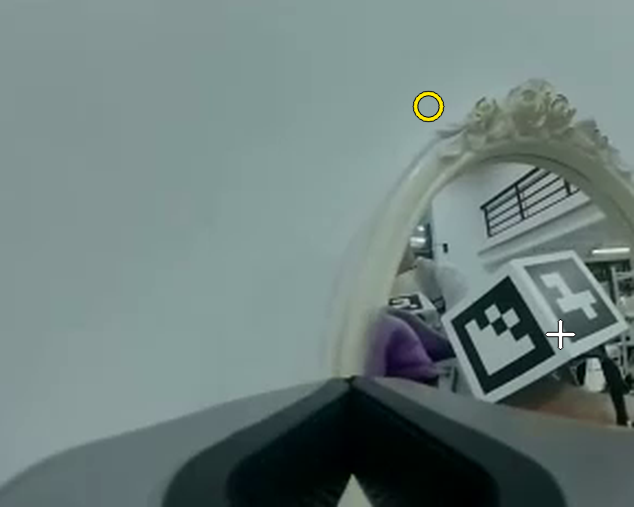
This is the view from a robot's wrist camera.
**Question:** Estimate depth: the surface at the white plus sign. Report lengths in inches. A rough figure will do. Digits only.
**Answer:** 6

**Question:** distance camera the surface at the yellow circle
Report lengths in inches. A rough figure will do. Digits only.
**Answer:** 14

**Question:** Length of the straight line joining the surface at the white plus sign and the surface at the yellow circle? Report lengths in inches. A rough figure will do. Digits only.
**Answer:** 12

